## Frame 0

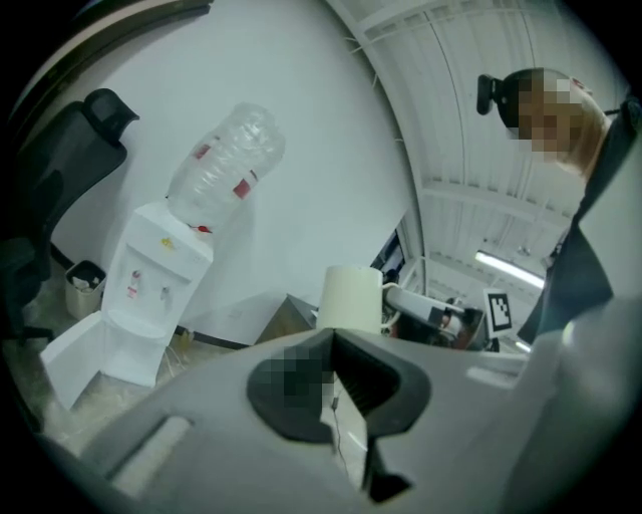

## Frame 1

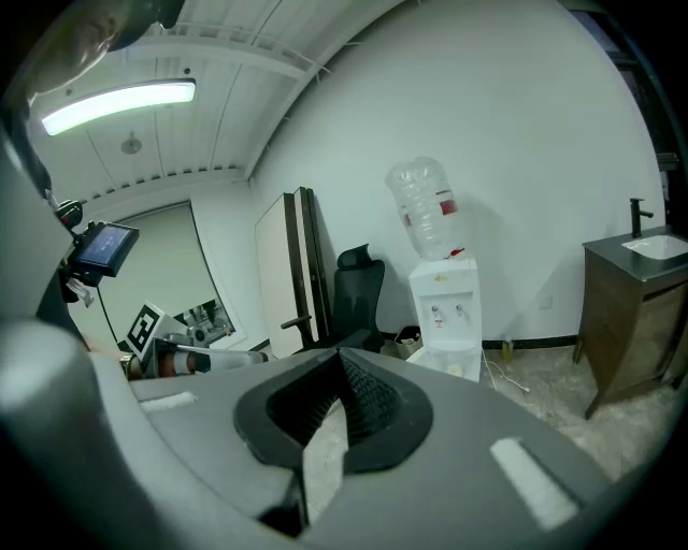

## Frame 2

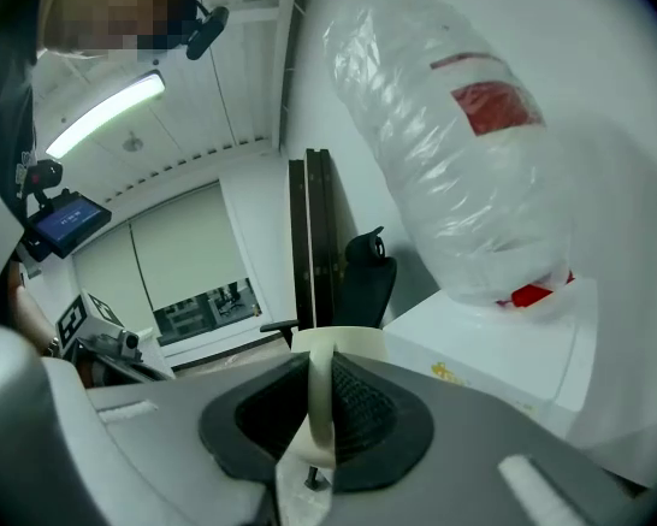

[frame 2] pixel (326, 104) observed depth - 101.1 cm
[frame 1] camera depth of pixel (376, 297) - 100.2 cm
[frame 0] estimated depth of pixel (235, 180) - 42.0 cm
